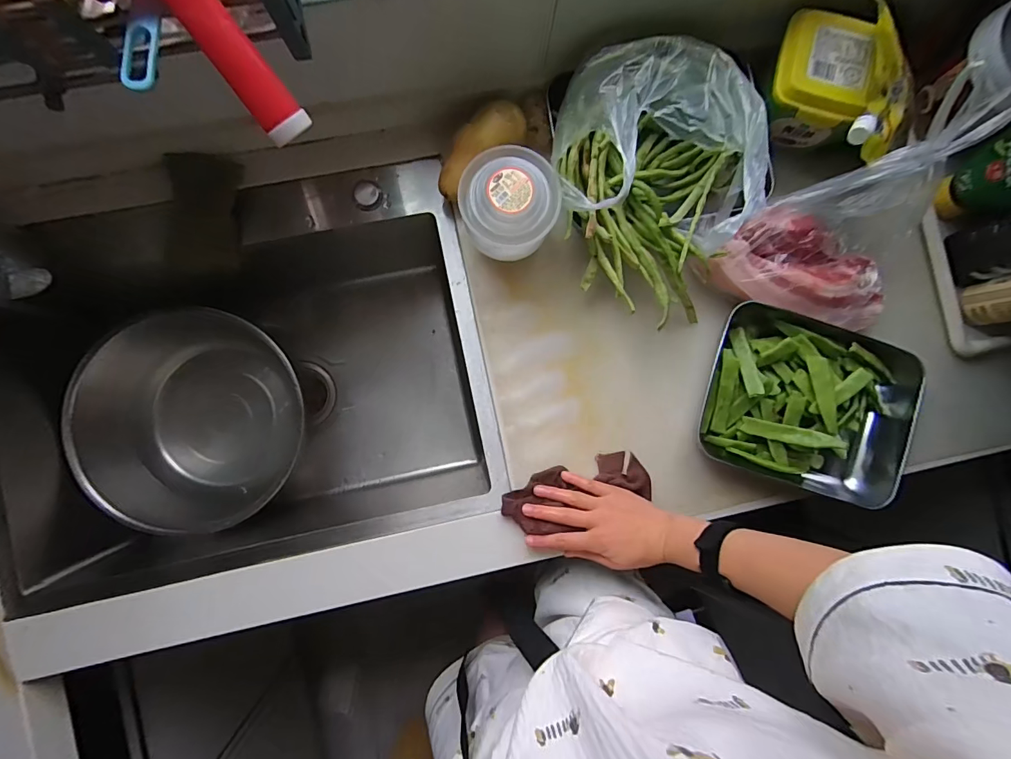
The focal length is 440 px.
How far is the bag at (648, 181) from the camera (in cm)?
48.7
